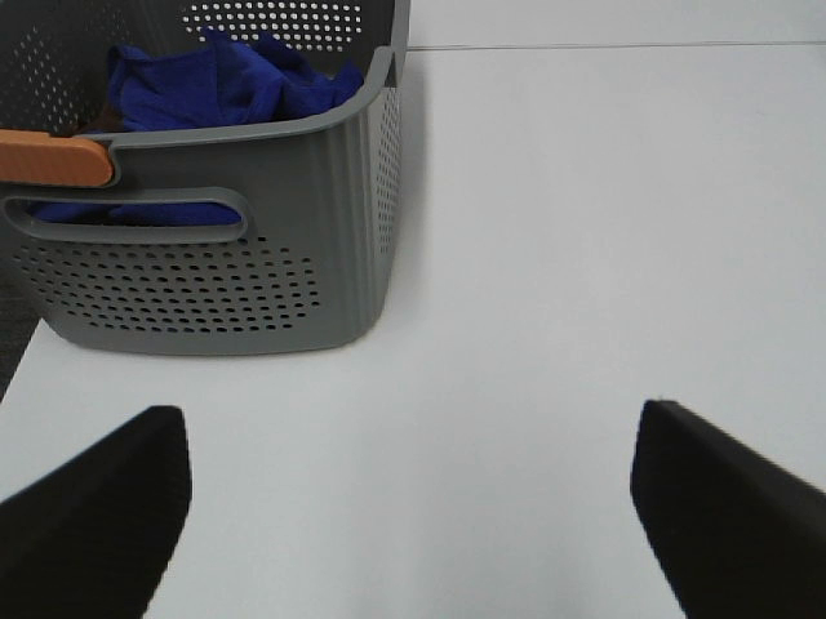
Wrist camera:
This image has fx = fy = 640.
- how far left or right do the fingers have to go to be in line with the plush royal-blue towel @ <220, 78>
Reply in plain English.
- The horizontal offset in the image from the tool tip to the plush royal-blue towel @ <220, 78> is 12.6 cm left.
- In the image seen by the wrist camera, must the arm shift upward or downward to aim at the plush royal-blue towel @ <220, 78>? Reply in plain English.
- As shown by the wrist cam, the gripper reaches the plush royal-blue towel @ <220, 78> in aim by moving up.
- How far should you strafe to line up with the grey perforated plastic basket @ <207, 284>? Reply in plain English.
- Lining my fingers up with the grey perforated plastic basket @ <207, 284> takes a sideways move of 11.2 cm left.
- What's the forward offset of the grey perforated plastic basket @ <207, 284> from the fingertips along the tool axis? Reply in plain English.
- Along where the gripper points, the separation between its tips and the grey perforated plastic basket @ <207, 284> is 23.9 cm.
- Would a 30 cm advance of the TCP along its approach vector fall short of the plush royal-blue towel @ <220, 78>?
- Yes.
